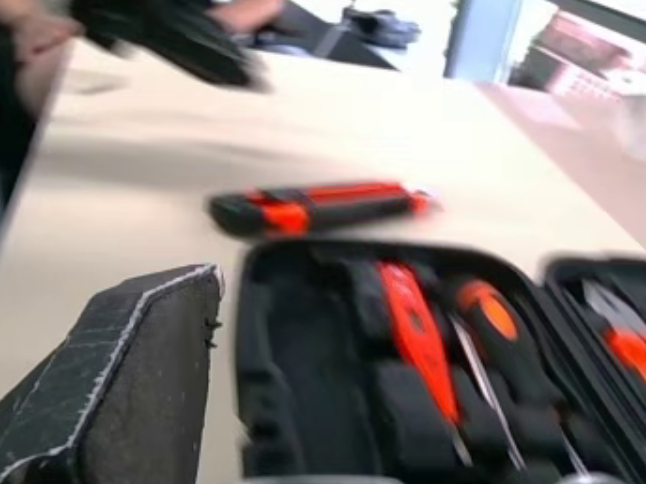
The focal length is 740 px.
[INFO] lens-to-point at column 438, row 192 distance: 20.1 in
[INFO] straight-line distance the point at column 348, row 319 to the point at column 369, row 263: 1.4 in
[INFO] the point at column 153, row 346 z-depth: 3.1 in
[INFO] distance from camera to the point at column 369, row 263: 14.0 in
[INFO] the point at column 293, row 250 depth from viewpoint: 13.8 in
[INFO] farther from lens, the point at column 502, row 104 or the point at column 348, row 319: The point at column 502, row 104
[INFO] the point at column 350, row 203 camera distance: 17.3 in
